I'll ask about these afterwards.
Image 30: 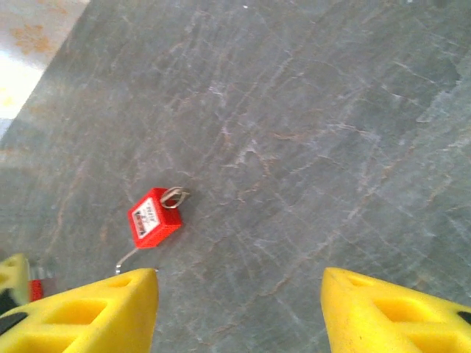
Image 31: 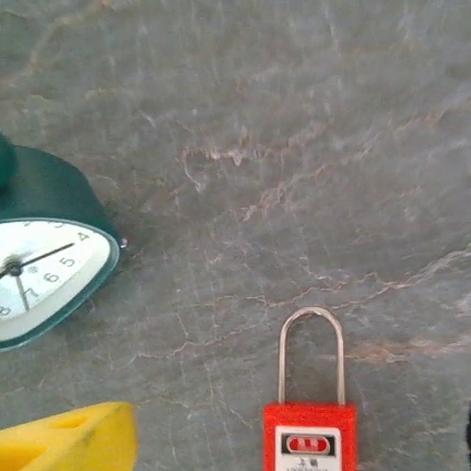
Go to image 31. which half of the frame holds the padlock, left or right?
right
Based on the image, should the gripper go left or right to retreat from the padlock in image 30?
right
